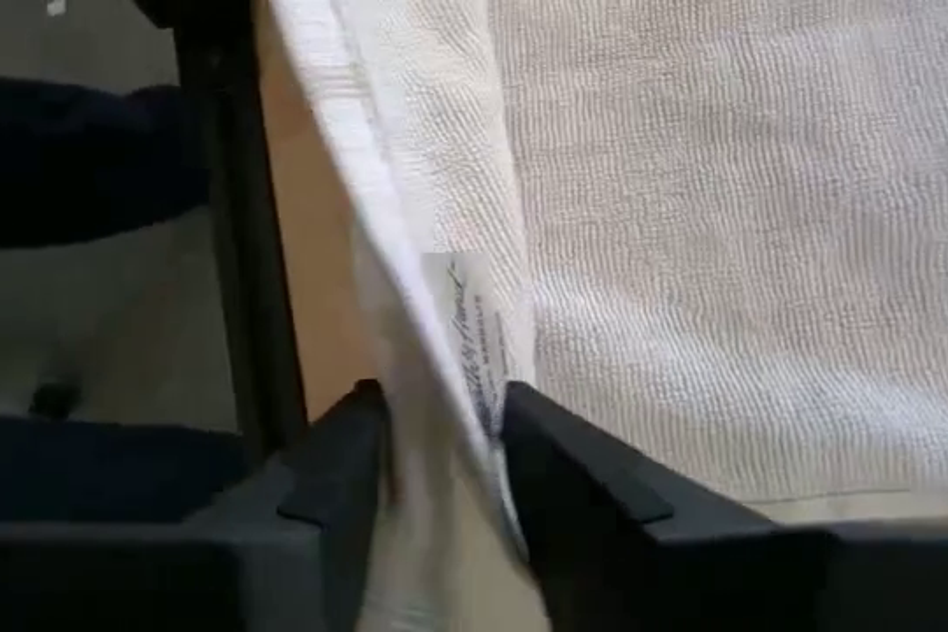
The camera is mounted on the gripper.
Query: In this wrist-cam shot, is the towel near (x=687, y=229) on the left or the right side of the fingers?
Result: right
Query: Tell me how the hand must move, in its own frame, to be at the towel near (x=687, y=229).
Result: right 6.2 cm / up 2.6 cm / forward 4.9 cm
